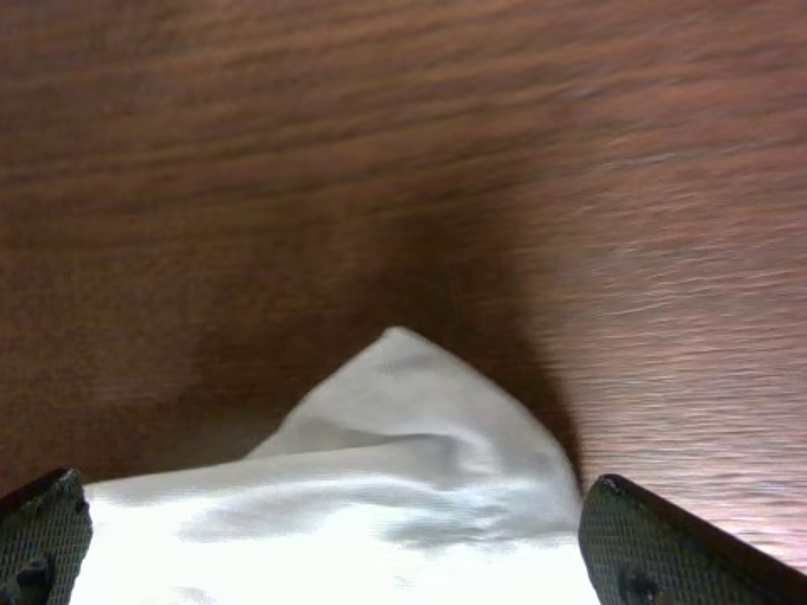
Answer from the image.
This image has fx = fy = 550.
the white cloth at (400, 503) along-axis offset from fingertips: 0.9 centimetres
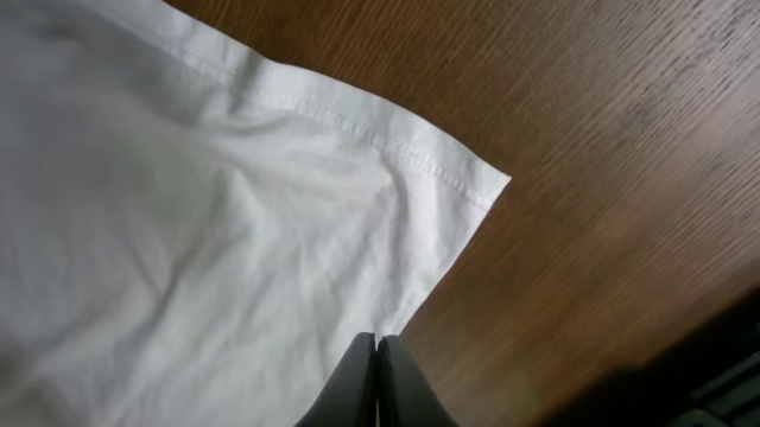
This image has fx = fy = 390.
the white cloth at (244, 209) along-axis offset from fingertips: 11.1 centimetres
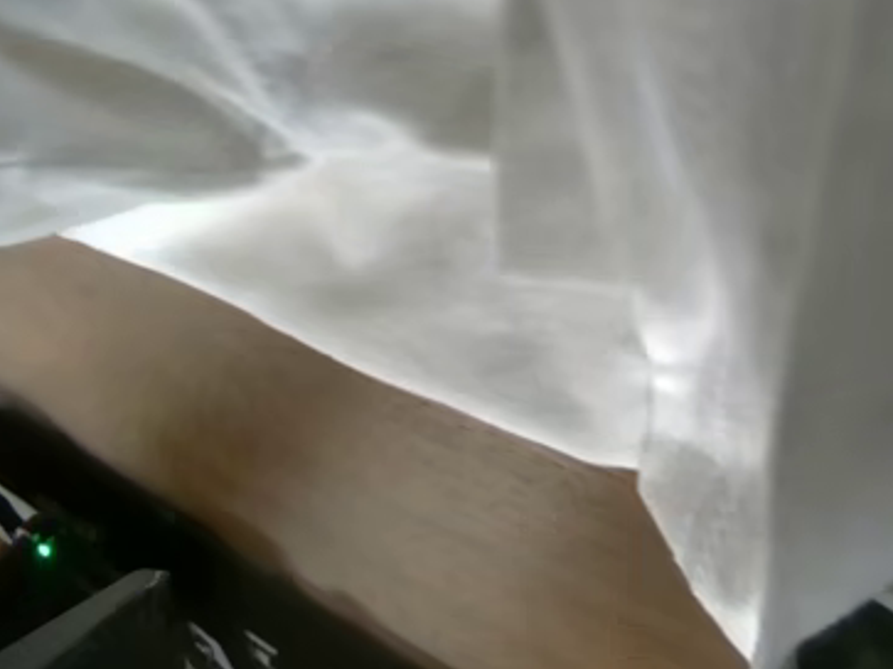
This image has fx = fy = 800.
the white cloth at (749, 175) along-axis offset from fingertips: 2.3 centimetres
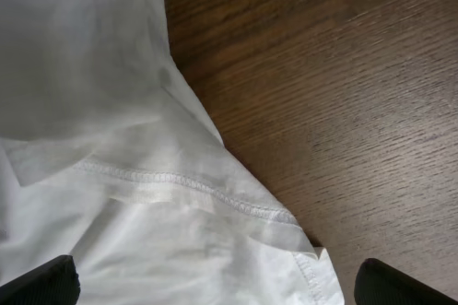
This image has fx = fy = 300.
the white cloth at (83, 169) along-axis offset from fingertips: 7.6 centimetres
